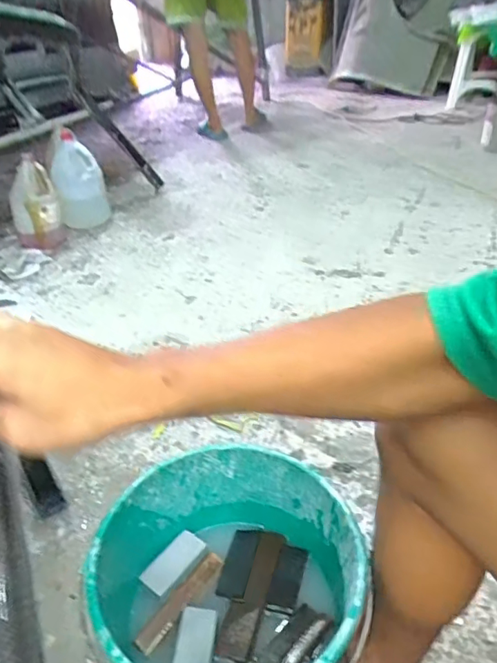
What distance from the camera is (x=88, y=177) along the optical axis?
1707mm

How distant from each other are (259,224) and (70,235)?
2.092 ft

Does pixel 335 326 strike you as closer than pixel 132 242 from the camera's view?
Yes

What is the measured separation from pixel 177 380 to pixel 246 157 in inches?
89.99

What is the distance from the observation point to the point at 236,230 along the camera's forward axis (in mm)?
1740

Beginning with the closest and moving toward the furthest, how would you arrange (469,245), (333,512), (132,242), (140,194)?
1. (333,512)
2. (469,245)
3. (132,242)
4. (140,194)

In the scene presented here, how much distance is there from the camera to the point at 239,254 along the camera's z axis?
1.60 metres

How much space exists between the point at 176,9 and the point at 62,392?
2.53 meters

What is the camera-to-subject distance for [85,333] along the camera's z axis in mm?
1301

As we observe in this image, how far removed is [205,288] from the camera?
143.6 cm

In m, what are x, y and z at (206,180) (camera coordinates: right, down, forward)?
(-0.172, -0.611, 2.092)

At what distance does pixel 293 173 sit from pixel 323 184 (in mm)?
183

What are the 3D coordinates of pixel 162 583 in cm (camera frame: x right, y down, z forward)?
(-10.6, 31.0, 63.4)

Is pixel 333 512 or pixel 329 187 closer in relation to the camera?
pixel 333 512

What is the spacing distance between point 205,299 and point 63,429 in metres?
1.10

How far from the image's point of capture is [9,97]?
1519 mm

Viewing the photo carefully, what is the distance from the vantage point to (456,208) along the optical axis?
69.26 inches

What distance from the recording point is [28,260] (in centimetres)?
157.8

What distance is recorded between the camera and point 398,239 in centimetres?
160.3

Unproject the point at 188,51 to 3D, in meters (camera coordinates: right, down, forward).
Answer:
(-0.296, -1.388, 2.560)

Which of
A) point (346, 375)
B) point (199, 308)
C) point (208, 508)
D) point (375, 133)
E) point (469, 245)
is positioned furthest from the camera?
point (375, 133)

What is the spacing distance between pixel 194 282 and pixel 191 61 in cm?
169.8

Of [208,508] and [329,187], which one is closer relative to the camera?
[208,508]
